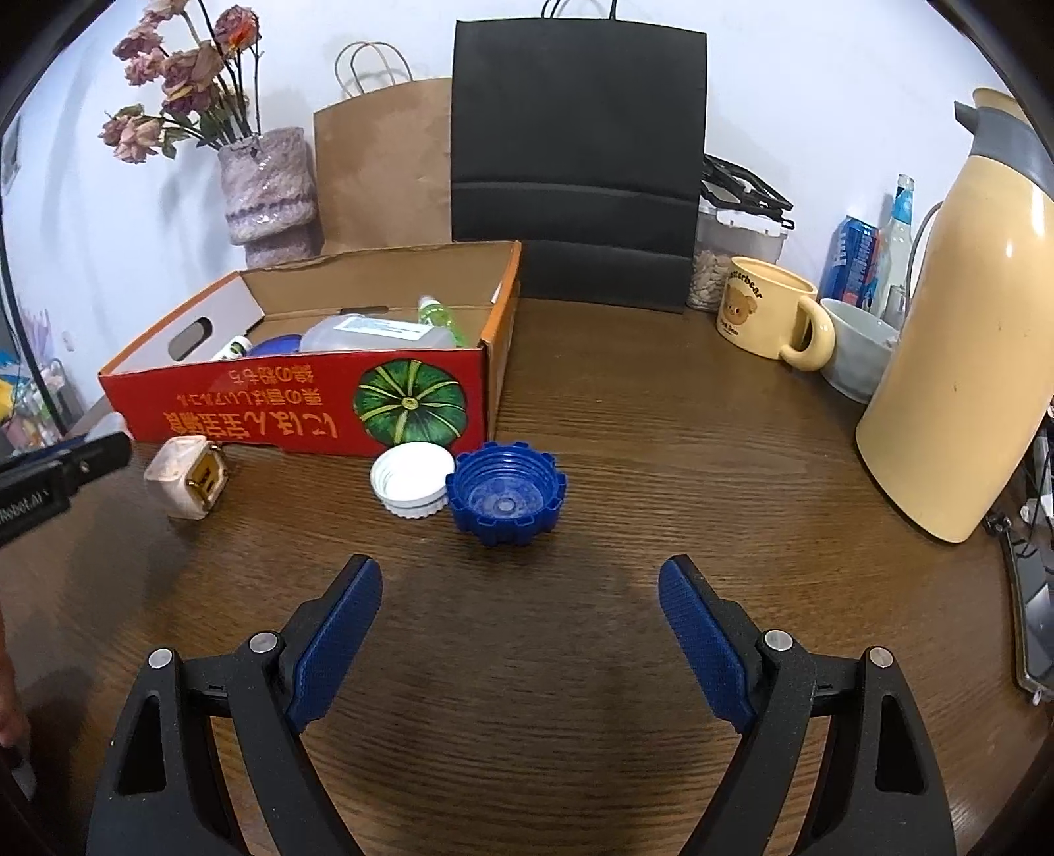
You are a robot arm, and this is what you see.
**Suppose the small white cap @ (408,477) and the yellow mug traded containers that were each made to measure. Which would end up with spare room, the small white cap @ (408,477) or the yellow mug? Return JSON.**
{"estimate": "the small white cap"}

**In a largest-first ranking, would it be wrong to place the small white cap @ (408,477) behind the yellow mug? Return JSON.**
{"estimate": "no"}

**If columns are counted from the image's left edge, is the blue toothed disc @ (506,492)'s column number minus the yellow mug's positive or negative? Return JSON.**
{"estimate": "negative"}

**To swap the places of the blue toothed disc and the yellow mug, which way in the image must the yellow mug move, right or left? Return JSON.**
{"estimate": "left"}

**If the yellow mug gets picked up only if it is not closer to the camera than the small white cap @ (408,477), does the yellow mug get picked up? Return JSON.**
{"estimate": "yes"}

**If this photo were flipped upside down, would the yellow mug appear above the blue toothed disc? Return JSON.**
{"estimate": "no"}

